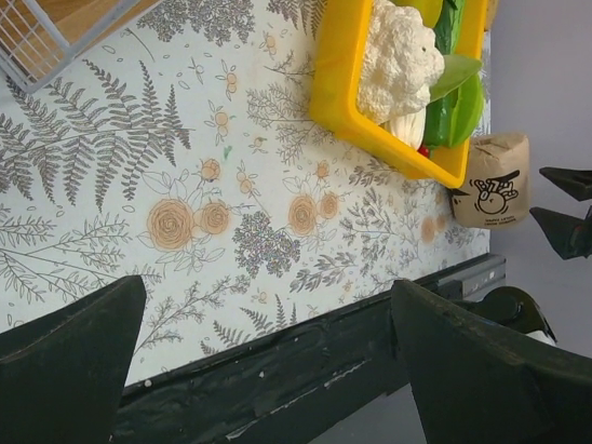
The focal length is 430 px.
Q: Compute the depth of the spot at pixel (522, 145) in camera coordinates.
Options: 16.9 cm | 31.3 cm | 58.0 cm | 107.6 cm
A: 58.0 cm
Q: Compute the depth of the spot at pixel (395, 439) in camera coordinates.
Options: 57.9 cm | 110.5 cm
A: 57.9 cm
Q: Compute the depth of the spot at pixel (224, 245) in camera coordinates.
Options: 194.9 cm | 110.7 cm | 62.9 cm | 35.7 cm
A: 35.7 cm
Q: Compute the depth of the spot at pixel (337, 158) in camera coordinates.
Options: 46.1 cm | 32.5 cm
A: 46.1 cm
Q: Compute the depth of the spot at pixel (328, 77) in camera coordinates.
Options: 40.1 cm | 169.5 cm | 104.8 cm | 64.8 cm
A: 40.1 cm
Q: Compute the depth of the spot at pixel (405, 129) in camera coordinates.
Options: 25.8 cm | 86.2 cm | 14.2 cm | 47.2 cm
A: 47.2 cm
